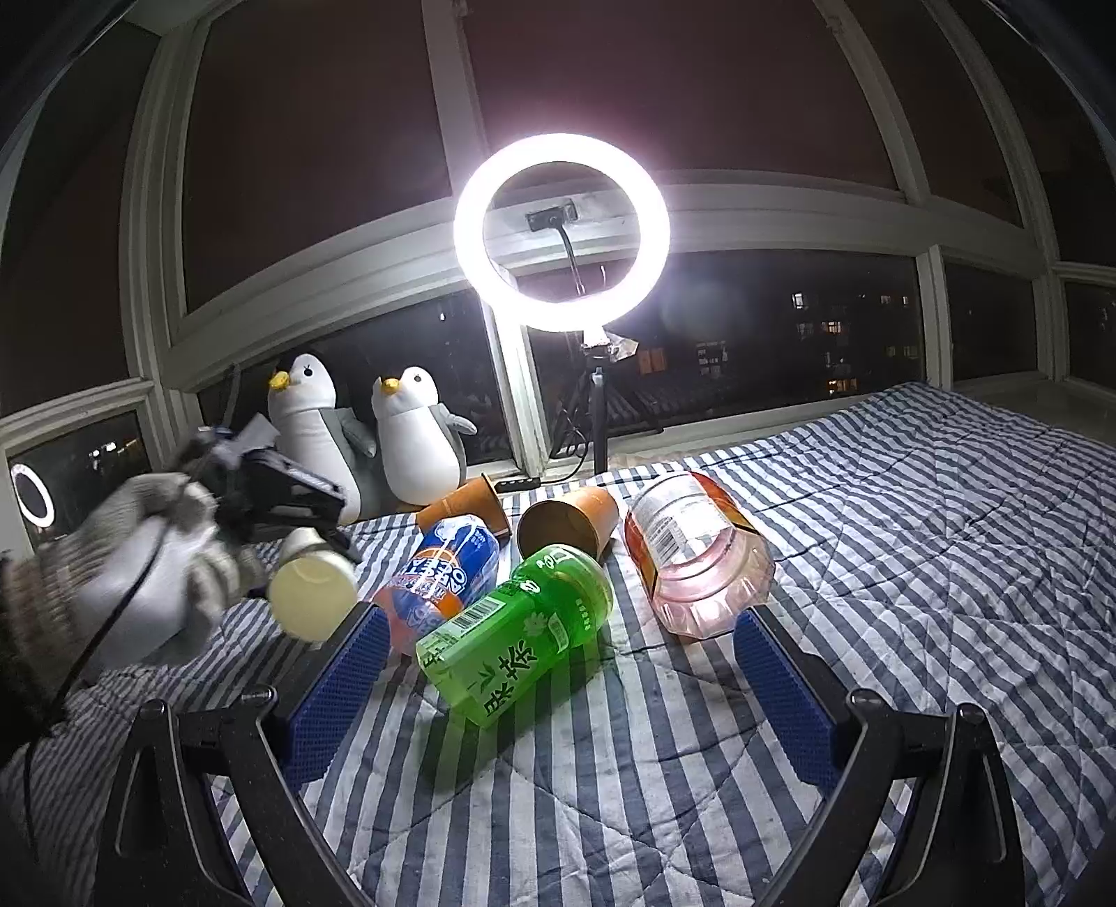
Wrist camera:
(1) How wide does the green tea bottle located at (517,635) measure (cm)?
Solution: 5.9 centimetres
(2) Say the depth of the blue soda bottle located at (440,573). Measure in cm.
Solution: Estimated at 30.0 centimetres.
